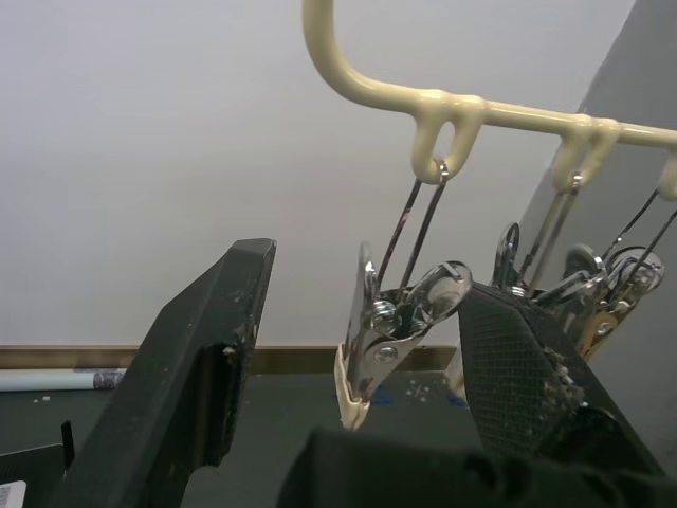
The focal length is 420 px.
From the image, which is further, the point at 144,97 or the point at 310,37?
the point at 144,97

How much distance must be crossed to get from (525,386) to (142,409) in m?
0.064

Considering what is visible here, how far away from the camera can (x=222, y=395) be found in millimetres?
71

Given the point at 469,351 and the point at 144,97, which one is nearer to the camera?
the point at 469,351

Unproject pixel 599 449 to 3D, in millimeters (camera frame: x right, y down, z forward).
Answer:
(41, 30, 63)

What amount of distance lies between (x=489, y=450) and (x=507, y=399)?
0.034 feet

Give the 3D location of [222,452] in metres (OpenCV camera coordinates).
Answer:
(-0.021, 0.036, 0.075)

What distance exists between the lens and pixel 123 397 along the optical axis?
66 mm

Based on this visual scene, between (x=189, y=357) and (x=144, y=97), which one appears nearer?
(x=189, y=357)

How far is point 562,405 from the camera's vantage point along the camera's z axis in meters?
0.065

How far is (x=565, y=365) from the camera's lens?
0.068 meters

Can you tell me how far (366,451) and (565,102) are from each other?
82.4 cm

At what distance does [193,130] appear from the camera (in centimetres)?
61.3

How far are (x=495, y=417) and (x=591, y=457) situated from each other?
0.061 feet

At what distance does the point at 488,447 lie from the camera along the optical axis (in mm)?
79

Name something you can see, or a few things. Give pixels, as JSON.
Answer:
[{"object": "end clip", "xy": [386, 327]}]

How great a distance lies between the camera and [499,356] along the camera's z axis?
83mm

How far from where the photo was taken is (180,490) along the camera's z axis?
2.72 inches
